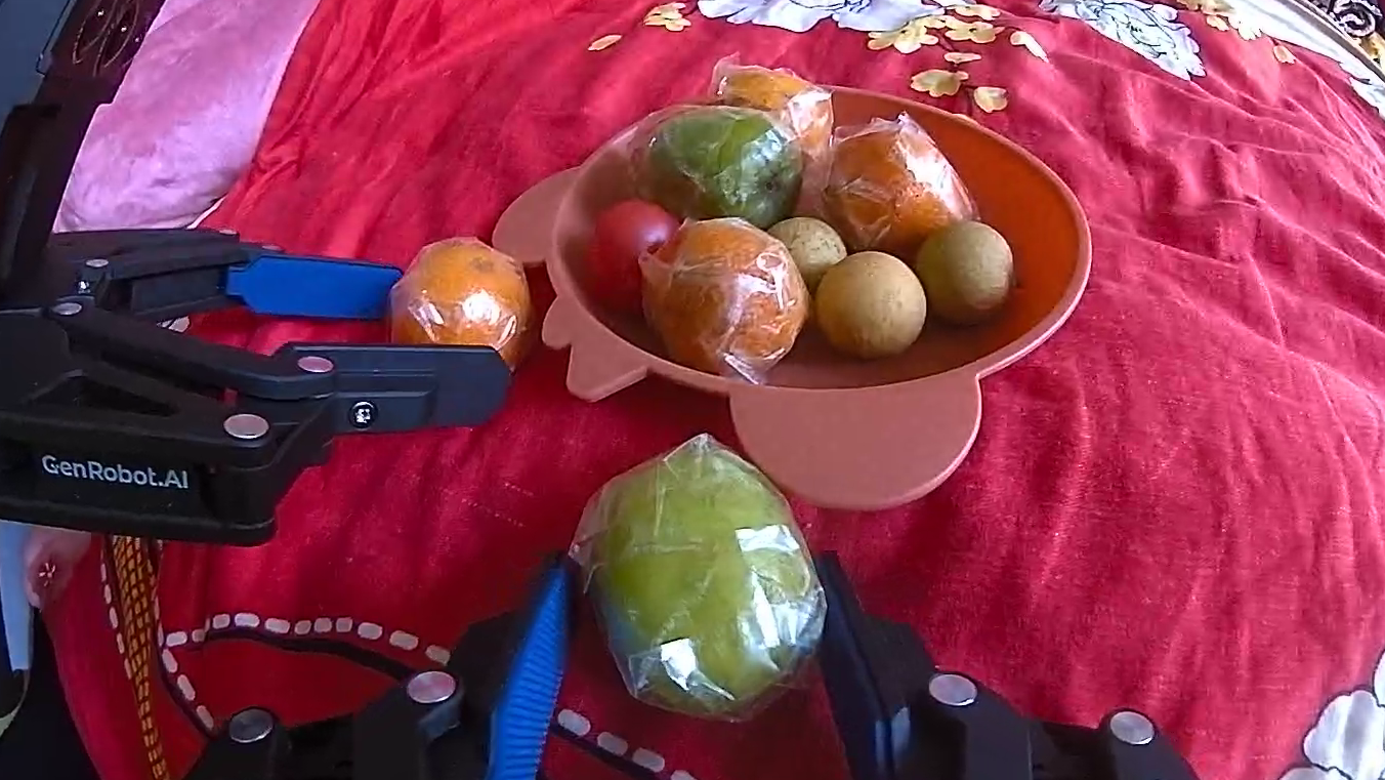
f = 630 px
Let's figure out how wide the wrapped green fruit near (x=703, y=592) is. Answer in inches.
1.4 inches wide.
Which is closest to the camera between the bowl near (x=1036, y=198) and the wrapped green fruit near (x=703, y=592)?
The wrapped green fruit is nearer the lens.
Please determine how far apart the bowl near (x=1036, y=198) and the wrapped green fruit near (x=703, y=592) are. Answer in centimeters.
roughly 13.6 centimeters
